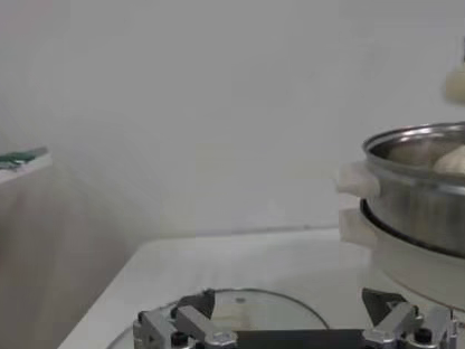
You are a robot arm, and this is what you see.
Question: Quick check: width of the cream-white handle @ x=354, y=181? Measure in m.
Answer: Approx. 0.045 m

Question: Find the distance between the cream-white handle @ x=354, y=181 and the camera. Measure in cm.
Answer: Approx. 38.8 cm

